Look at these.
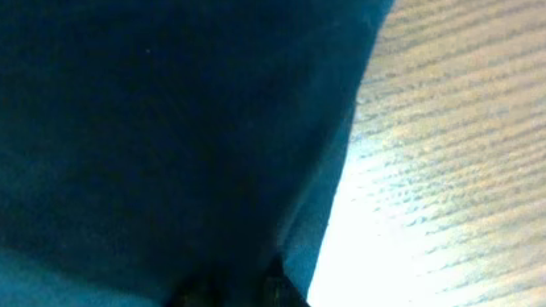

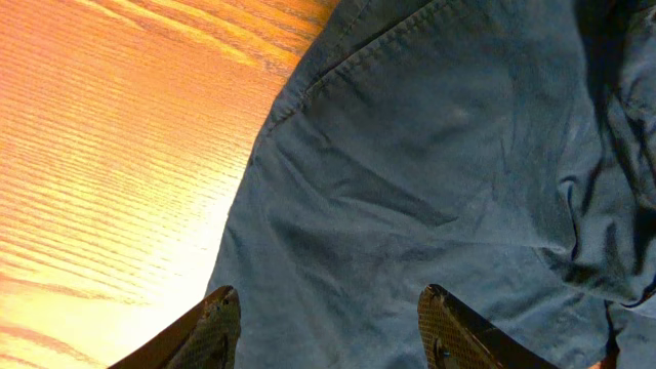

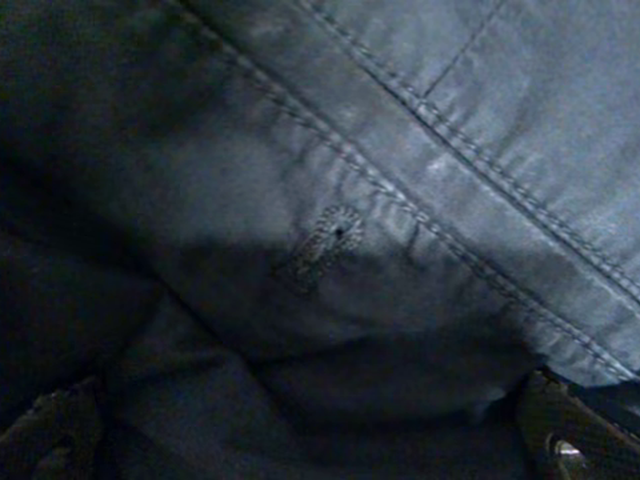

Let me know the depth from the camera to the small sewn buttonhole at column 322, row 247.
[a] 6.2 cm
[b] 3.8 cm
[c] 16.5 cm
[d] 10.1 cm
[d]
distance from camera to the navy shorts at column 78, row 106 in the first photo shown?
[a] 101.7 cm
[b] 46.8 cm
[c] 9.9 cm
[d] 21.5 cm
[c]
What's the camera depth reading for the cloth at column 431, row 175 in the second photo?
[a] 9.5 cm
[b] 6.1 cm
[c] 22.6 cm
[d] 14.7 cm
[c]
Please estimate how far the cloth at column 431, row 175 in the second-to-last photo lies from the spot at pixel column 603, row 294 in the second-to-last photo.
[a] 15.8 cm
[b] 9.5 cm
[a]
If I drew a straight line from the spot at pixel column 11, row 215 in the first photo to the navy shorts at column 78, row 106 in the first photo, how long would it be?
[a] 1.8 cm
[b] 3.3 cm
[b]
